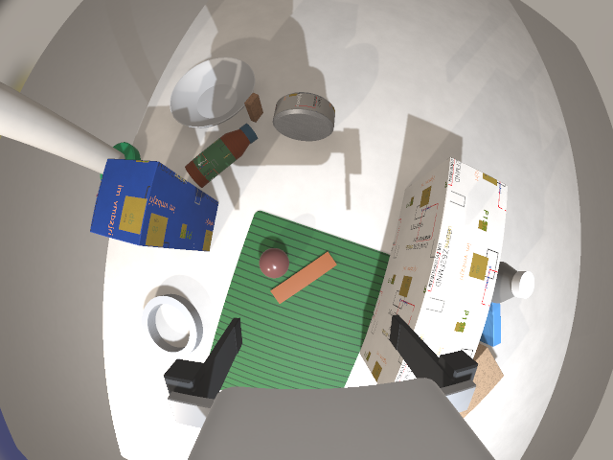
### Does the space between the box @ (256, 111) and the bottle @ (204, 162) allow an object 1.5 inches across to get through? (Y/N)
N

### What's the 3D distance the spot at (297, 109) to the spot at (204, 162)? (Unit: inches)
5.7 inches

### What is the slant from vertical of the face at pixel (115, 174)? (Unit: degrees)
90°

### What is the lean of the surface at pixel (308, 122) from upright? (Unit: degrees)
0°

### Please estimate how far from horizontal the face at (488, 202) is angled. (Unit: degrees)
0°

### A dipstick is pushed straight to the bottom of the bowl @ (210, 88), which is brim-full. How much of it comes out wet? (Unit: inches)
1.4 inches

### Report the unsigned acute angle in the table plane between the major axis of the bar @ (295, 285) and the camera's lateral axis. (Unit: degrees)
35°

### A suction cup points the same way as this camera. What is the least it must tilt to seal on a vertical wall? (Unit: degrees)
84°

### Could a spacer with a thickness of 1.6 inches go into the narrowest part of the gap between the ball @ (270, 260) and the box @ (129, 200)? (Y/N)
Y

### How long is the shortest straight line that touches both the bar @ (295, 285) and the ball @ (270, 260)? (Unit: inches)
0.5 inches

